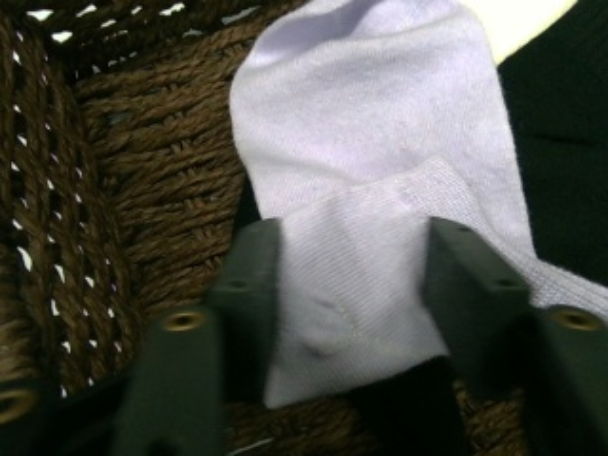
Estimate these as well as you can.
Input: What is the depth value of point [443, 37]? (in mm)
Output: 103
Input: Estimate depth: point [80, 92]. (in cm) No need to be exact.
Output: 16
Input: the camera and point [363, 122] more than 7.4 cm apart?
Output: Yes
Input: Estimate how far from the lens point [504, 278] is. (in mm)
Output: 71
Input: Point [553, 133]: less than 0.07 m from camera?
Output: No
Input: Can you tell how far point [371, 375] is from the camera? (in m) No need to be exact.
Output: 0.09
